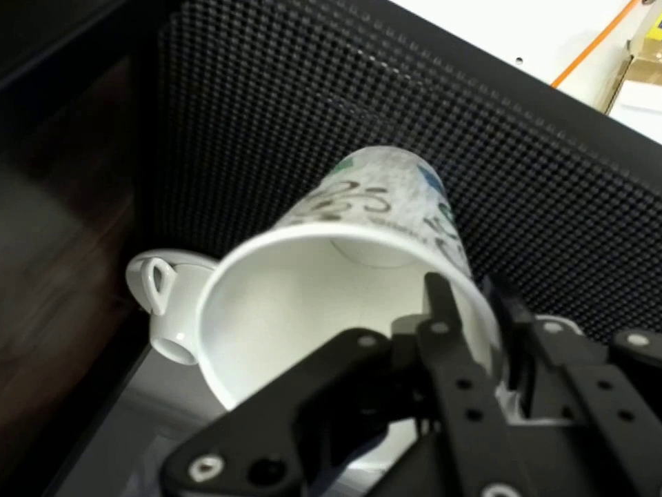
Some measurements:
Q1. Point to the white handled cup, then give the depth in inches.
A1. 181,302, 13.1 in

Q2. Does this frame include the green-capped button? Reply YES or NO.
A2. NO

